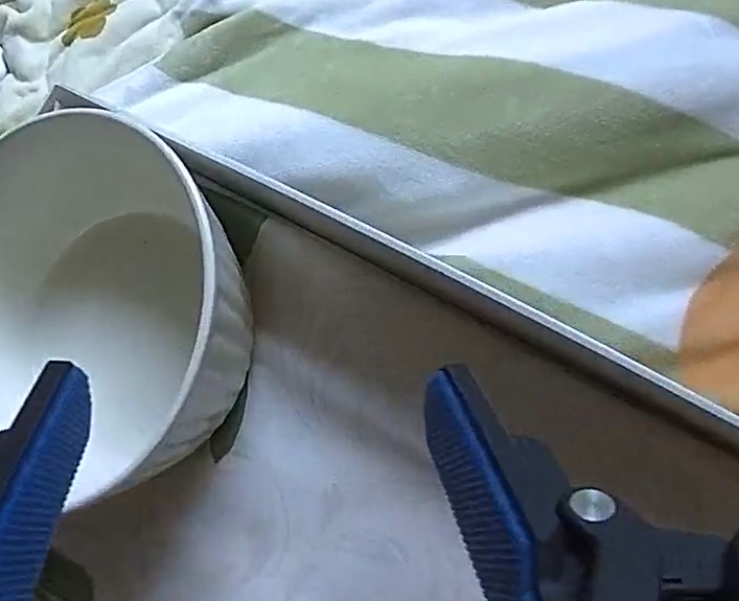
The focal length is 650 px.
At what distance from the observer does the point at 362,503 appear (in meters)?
0.165

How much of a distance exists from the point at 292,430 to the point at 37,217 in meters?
0.109

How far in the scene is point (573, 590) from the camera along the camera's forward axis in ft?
0.245

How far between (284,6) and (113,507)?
0.360 metres

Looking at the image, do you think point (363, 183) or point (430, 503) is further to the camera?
point (363, 183)

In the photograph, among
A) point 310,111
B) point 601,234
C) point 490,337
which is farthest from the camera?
point 310,111

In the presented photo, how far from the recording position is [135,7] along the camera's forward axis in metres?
0.479

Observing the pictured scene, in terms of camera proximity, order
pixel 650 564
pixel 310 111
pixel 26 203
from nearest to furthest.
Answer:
pixel 650 564
pixel 26 203
pixel 310 111

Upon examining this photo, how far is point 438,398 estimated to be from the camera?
0.370ft

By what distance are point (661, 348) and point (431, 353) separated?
0.649 feet

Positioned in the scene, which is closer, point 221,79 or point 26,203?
point 26,203

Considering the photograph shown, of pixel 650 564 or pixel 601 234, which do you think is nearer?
pixel 650 564

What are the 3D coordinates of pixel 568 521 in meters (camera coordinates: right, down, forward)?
(0.028, 0.031, 0.083)

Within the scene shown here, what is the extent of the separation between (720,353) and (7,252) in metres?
0.324

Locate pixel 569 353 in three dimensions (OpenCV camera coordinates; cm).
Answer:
(4.6, 1.3, 14.3)

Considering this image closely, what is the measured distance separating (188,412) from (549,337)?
0.283ft

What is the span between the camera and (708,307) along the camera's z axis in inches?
11.92

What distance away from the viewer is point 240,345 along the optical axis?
16.9 centimetres

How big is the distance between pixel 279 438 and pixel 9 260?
110mm

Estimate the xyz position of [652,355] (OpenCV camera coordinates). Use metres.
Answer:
(0.146, 0.032, 0.307)

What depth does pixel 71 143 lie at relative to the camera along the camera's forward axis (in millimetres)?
167

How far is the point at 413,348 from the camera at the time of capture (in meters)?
0.165

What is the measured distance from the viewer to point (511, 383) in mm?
155
